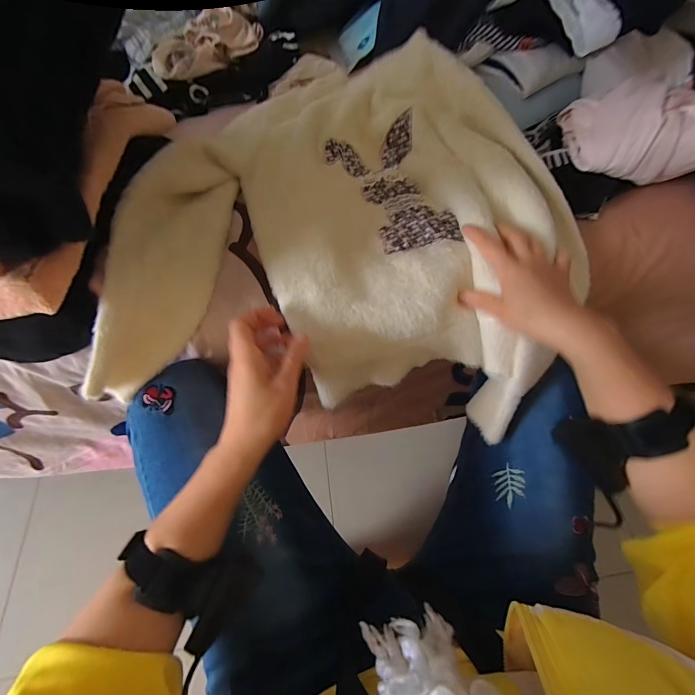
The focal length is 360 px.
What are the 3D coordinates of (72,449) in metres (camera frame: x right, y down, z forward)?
(-0.401, 0.149, 0.529)

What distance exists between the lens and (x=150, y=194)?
385mm

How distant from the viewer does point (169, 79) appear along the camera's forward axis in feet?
1.718

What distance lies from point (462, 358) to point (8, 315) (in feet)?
1.499

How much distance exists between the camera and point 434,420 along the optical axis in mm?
628

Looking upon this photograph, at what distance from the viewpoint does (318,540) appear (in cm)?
40.8

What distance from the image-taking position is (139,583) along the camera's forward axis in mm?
262

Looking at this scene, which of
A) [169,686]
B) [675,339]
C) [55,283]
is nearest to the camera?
[169,686]

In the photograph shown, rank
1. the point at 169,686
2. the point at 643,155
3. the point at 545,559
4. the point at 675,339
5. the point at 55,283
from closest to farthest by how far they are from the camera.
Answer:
the point at 169,686 → the point at 55,283 → the point at 545,559 → the point at 643,155 → the point at 675,339

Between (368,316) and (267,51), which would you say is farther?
(267,51)

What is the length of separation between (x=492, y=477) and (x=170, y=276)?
1.391ft

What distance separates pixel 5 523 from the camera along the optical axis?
1203mm

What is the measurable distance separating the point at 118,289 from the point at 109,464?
0.357m

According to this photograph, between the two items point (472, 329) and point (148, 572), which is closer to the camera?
point (148, 572)

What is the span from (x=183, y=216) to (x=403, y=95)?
0.347 m

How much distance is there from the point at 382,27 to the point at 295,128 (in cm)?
22.8

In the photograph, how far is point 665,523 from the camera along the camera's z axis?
30.8cm

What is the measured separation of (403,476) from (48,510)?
718mm

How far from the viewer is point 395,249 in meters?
0.421

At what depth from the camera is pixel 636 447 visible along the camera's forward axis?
0.310 m

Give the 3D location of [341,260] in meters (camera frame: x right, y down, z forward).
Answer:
(-0.007, -0.098, 0.409)

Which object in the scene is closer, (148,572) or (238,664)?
(148,572)

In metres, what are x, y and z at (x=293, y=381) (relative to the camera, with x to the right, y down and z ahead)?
(-0.050, 0.032, 0.339)
